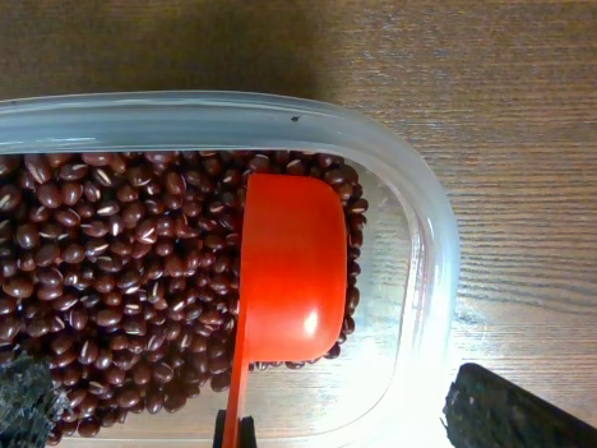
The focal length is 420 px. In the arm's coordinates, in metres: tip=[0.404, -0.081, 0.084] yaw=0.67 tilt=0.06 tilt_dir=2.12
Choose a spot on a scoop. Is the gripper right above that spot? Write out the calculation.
Scoop: at (292, 246)
Spot straight below the gripper: (255, 336)
Error right in the picture ≈ 0.009 m
Error up in the picture ≈ 0.023 m
Picture right, in the arm's axes = (cos(yaw), sin(yaw)) = (cos(0.67), sin(0.67)) = (0.784, 0.621)
Picture up, in the arm's axes = (-sin(yaw), cos(yaw)) = (-0.621, 0.784)
Move = error right * picture right + error up * picture up = 0.009 * (0.784, 0.621) + 0.023 * (-0.621, 0.784) = (-0.007, 0.024) m
New position = tip + move = (0.404, -0.081) + (-0.007, 0.024) = (0.397, -0.057) m
Length of the move = sqrt((-0.007)^2 + 0.024^2) = 0.025 m
Lined up (within 0.02 m)? 0.025 >= 0.02, so no
